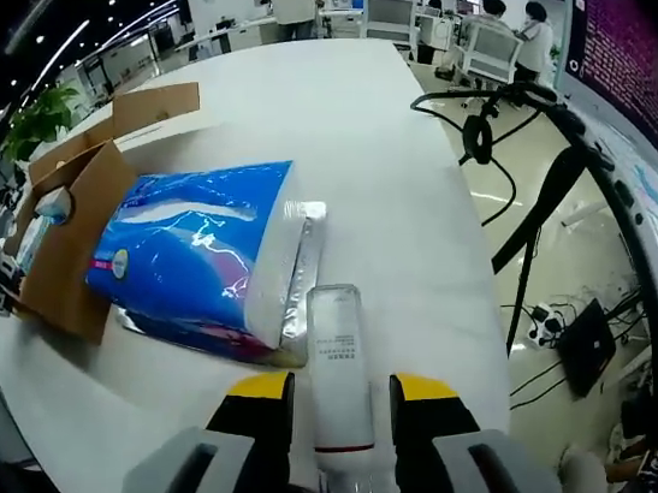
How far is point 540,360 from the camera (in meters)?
0.742

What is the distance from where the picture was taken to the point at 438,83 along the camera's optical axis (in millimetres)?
2359

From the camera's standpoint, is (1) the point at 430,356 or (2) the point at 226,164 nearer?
(1) the point at 430,356

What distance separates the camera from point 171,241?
0.344ft

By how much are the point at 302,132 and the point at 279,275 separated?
19.4 centimetres

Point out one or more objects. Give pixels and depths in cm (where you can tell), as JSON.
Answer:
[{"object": "potted plant", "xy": [36, 118]}, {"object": "wide white counter", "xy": [387, 148], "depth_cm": 24.0}, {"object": "cardboard box", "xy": [65, 238]}]

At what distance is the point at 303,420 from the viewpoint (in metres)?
0.114

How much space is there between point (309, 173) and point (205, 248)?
140 mm

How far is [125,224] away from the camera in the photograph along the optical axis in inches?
4.74

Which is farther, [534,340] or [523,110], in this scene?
[523,110]

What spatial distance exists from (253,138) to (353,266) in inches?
7.84

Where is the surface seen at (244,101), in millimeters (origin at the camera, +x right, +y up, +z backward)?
(-133, 231, -340)

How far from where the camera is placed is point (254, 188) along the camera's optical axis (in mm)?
126

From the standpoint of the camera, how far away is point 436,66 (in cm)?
279.6

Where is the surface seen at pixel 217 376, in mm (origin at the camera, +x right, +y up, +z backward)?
(-69, -78, -129)

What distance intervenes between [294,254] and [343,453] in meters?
0.116

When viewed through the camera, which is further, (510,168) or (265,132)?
(510,168)

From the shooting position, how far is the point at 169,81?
0.585 metres
